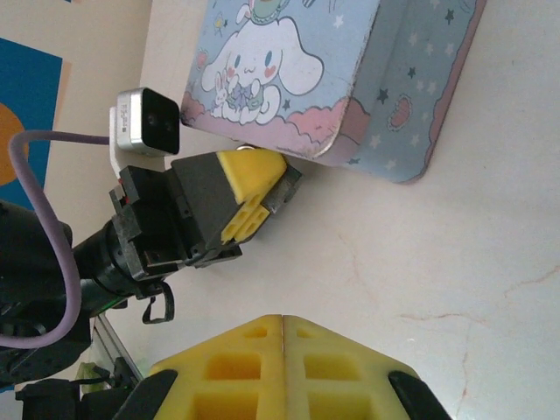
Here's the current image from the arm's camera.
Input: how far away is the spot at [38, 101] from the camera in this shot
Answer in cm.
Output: ~63.9 cm
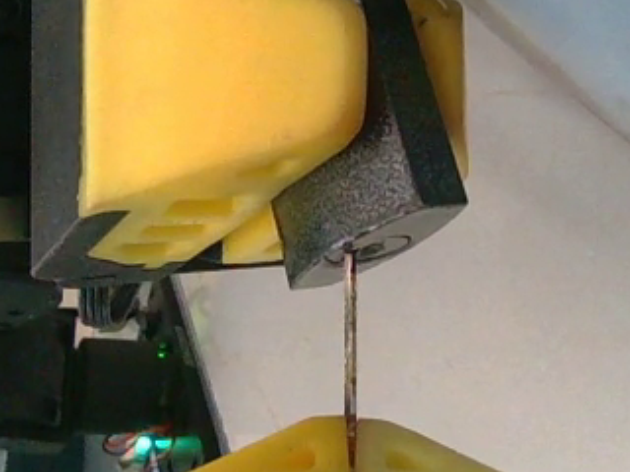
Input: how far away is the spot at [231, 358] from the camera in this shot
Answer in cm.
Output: ~45.4 cm
